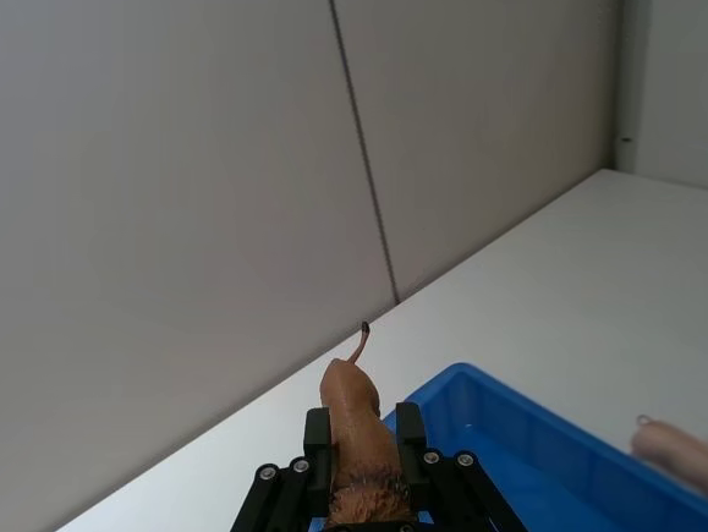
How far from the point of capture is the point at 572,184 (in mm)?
726

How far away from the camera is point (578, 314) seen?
50.3 centimetres

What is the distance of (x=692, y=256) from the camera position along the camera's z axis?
542mm

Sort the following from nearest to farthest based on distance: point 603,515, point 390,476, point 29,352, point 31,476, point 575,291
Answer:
point 390,476, point 603,515, point 29,352, point 31,476, point 575,291

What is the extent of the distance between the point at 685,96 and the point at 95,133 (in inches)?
26.88

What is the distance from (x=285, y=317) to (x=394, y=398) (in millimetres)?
136

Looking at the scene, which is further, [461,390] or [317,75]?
[317,75]

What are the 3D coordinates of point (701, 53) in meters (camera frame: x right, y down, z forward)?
(0.422, -0.259, 0.583)

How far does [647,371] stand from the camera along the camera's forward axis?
1.399ft

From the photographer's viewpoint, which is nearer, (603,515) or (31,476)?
(603,515)

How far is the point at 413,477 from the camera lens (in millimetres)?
147

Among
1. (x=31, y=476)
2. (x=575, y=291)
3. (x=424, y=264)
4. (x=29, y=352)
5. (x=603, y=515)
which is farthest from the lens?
(x=424, y=264)

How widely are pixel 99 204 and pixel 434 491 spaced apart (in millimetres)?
324

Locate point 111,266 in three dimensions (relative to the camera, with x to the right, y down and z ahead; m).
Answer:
(-0.192, 0.000, 0.377)

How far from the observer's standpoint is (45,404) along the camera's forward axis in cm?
38.1

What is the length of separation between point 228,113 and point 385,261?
0.809 feet

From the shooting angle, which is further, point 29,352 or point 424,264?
point 424,264

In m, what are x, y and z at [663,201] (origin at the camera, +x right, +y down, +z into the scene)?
(0.416, -0.087, 0.647)

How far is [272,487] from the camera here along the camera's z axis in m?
0.143

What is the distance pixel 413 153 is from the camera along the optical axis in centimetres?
52.6

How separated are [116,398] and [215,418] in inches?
4.09

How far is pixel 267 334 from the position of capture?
19.26 inches

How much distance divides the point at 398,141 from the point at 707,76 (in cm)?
40.9
